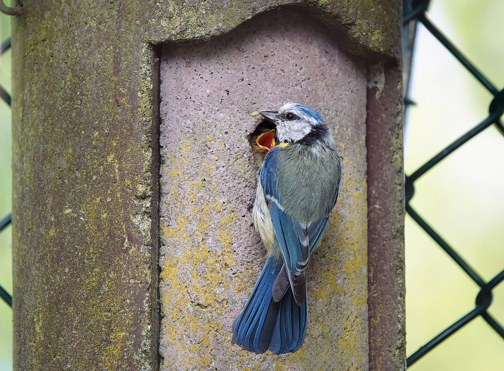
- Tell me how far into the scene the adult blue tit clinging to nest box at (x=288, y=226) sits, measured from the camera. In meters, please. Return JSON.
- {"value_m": 0.313}
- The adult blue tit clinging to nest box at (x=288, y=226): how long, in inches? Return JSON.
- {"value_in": 4.3}
